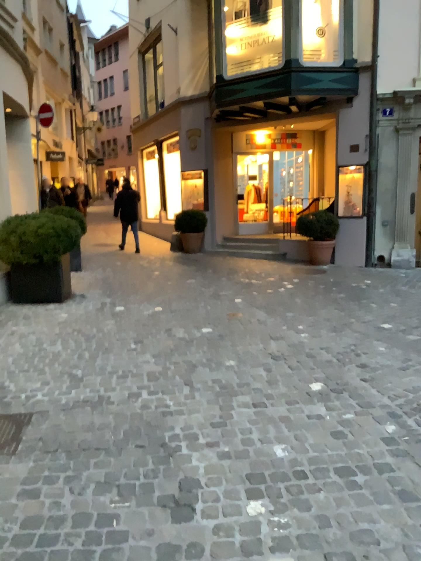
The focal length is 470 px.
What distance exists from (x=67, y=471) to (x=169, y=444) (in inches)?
20.7

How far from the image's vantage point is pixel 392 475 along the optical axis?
2203mm

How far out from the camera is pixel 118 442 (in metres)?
2.52

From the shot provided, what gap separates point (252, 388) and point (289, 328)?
1514mm

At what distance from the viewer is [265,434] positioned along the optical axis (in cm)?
261

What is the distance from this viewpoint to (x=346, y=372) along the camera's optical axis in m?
3.51

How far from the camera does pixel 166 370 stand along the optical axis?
3580 millimetres

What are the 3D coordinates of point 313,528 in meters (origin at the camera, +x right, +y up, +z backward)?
(0.42, -1.01, -1.87)

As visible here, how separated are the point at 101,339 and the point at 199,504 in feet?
8.16

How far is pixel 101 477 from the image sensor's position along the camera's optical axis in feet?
7.23

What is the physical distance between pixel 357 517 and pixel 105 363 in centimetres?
230

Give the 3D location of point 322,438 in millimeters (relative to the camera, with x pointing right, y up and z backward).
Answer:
(614, -893, -2547)

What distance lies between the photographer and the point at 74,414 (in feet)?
9.36

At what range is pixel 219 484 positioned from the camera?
216 centimetres

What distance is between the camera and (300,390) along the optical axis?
320cm

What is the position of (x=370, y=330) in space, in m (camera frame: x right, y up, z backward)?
(1.57, -0.55, -4.55)
